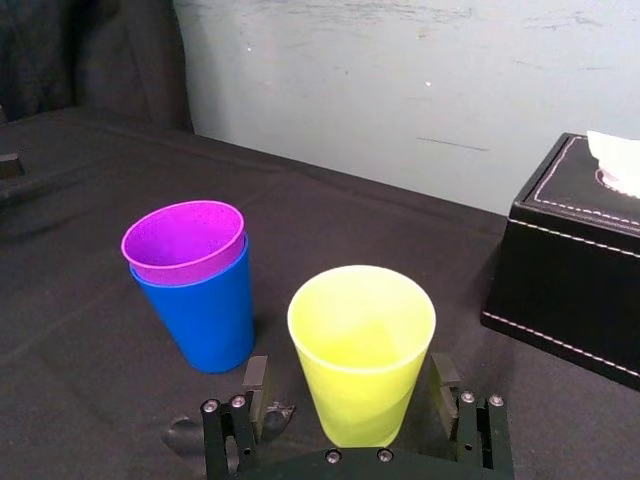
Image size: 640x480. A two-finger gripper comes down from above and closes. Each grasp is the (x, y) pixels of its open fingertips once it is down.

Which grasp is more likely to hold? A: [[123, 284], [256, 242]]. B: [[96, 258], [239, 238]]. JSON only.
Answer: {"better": "A", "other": "slips"}

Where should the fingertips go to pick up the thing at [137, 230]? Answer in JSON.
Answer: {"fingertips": [[119, 297], [267, 252]]}

